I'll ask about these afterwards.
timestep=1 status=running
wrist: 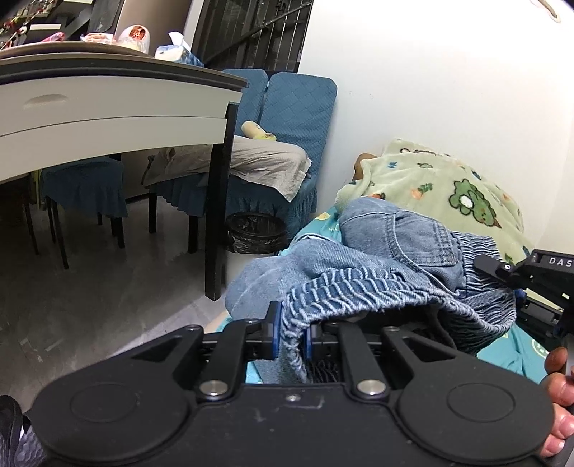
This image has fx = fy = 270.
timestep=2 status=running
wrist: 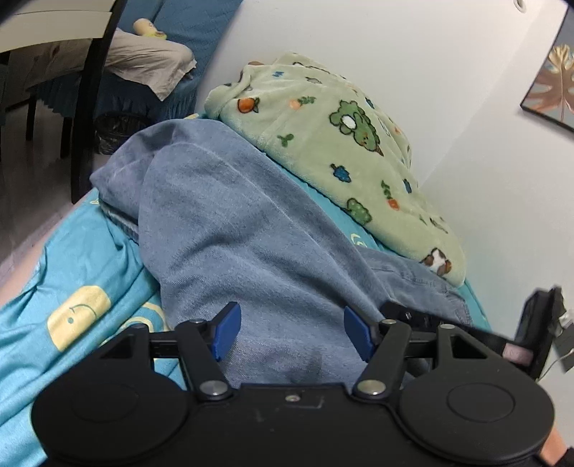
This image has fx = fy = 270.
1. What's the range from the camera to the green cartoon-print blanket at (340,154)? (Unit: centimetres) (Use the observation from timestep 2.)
63.2 centimeters
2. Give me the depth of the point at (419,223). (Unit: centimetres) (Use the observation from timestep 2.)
66.5 centimeters
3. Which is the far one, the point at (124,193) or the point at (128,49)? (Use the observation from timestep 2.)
The point at (128,49)
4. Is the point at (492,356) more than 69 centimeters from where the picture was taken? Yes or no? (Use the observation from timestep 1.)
No
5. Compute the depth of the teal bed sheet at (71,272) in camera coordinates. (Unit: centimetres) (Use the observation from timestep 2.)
20.1 centimeters
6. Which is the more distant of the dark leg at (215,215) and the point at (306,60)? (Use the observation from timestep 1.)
The point at (306,60)
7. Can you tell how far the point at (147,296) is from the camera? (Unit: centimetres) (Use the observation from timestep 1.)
84.5 centimeters
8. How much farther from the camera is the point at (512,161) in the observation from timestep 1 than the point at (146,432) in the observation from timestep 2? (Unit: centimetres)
85.3 centimeters
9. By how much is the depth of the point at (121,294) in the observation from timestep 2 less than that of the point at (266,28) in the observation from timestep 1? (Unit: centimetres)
96.8 centimeters
